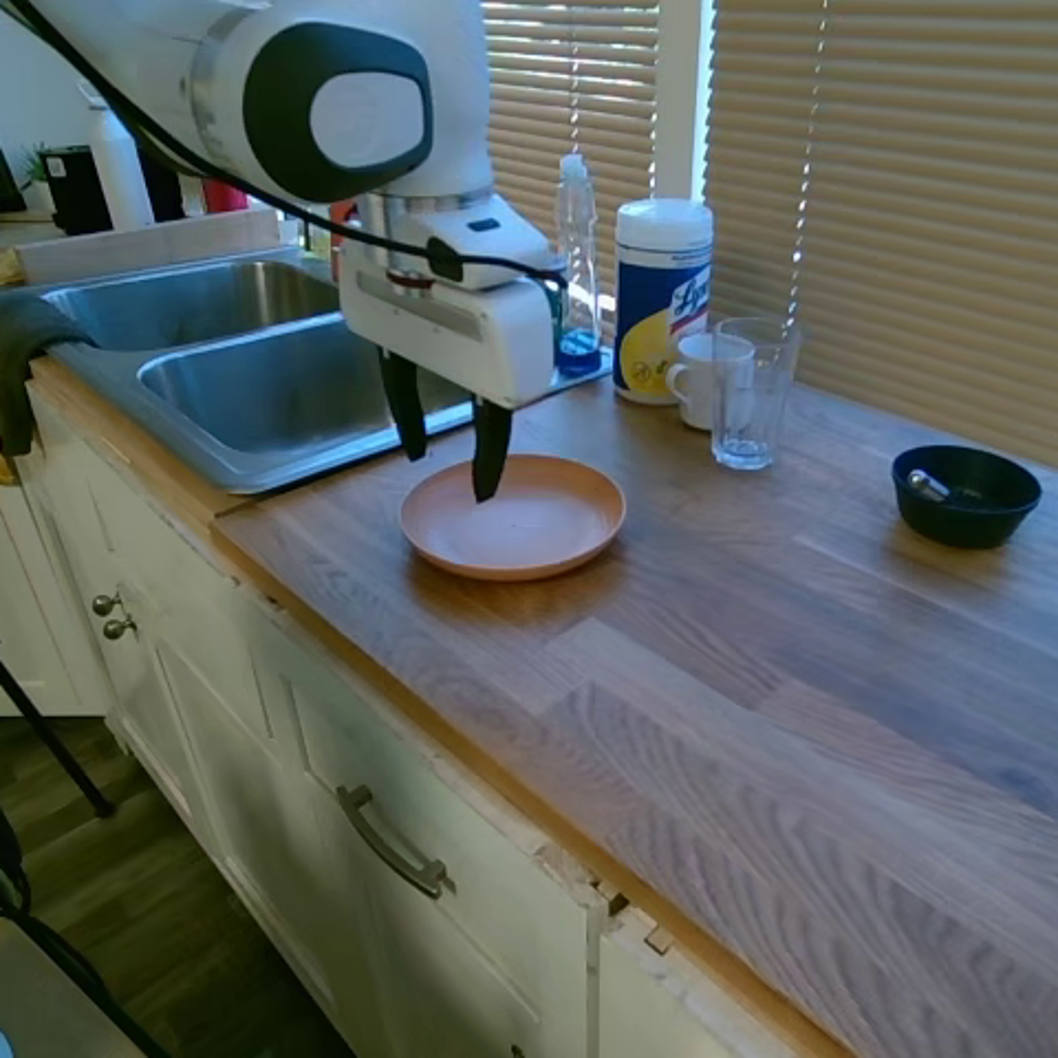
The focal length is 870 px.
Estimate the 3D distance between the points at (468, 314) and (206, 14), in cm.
20.5
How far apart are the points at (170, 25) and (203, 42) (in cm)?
3.9
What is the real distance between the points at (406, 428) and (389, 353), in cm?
5.9
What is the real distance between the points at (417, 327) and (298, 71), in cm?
20.0
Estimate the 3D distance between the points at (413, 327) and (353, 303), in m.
0.074
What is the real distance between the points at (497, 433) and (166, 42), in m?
0.287
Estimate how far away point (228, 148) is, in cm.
44.6
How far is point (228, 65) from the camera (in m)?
0.422
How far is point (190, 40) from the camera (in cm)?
44.3
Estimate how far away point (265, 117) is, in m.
0.418
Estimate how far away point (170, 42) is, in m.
0.452
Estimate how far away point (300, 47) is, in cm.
41.3
